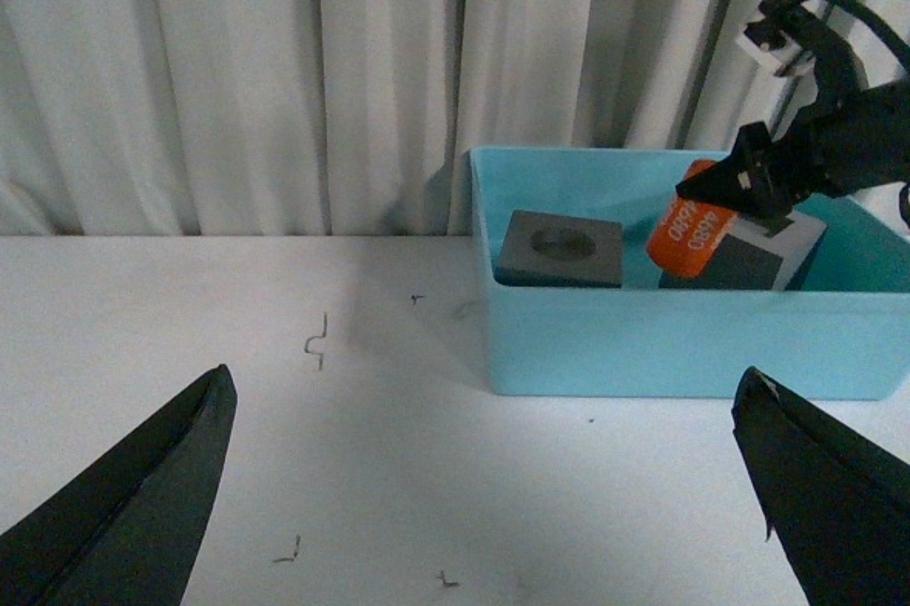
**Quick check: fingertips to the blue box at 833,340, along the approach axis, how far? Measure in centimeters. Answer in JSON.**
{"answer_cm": 24.8}

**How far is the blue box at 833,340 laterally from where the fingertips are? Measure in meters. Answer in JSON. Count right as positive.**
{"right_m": 0.275}

